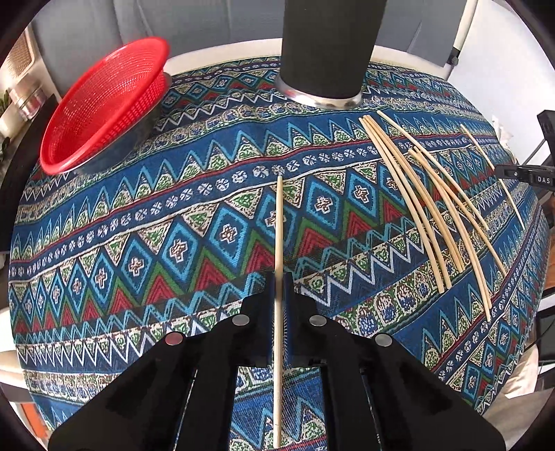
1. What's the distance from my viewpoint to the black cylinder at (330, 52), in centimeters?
15.5 centimeters.
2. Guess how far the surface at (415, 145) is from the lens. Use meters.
0.199 meters.
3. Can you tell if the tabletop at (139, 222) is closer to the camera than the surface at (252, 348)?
Nope.
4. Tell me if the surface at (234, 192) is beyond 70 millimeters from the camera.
Yep.
